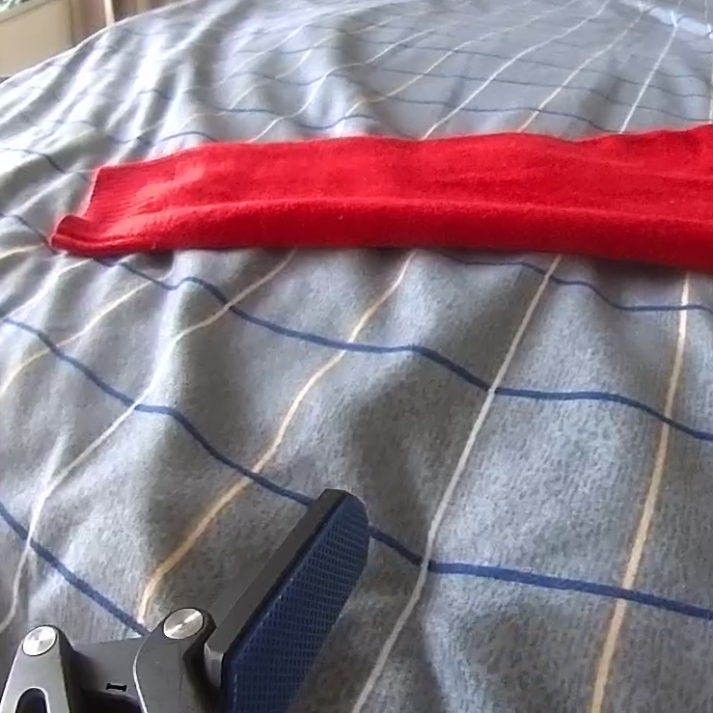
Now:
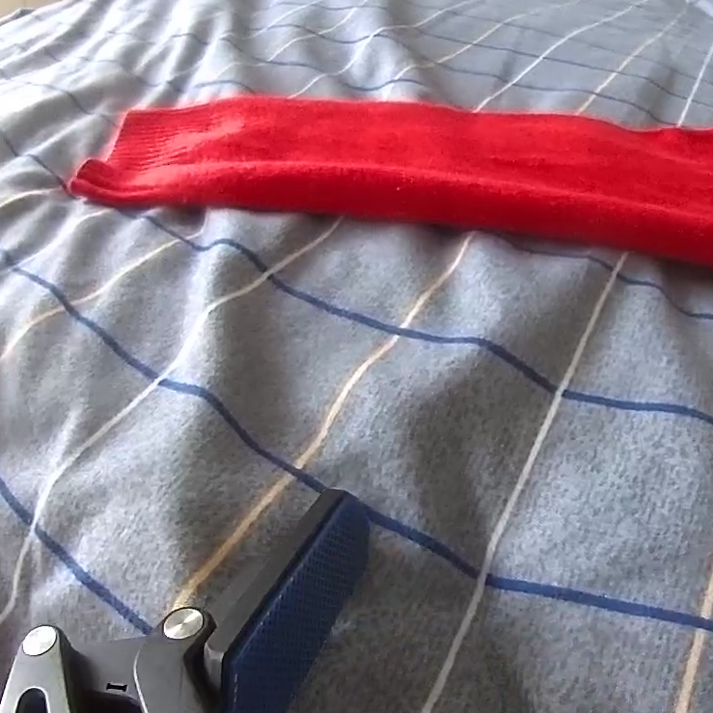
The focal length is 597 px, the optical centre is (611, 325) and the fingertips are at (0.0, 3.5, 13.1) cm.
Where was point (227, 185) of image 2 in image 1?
[190, 228]
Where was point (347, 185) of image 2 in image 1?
[300, 218]
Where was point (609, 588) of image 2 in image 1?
[535, 564]
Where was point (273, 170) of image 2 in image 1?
[231, 210]
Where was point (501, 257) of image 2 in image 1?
[437, 270]
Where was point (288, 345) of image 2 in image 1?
[248, 367]
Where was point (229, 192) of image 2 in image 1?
[192, 234]
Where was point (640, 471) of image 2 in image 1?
[564, 455]
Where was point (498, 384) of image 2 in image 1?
[432, 386]
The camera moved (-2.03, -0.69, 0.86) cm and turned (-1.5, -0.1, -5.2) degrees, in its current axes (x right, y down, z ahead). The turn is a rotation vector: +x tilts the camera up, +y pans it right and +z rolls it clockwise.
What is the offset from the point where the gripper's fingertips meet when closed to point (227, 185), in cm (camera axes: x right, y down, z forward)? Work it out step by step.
Match in image 1: (190, 228)
Lens distortion: too large to triangulate
Depth ≈ 17.1 cm
Right of the camera ≈ -13.3 cm
Down from the camera ≈ -4.8 cm
Offset = (right, down, depth) − fingertips = (-13.3, -4.8, 17.1) − (0.0, 3.5, 13.1) = (-13.3, -8.3, 4.0) cm
Between the fingers? no
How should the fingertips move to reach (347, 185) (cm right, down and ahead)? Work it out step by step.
Match in image 1: (300, 218)
Lens distortion: too large to triangulate
Depth ≈ 17.8 cm
Right of the camera ≈ -8.6 cm
Down from the camera ≈ -4.6 cm
Offset = (right, down, depth) − fingertips = (-8.6, -4.6, 17.8) − (0.0, 3.5, 13.1) = (-8.6, -8.1, 4.7) cm
Between the fingers? no
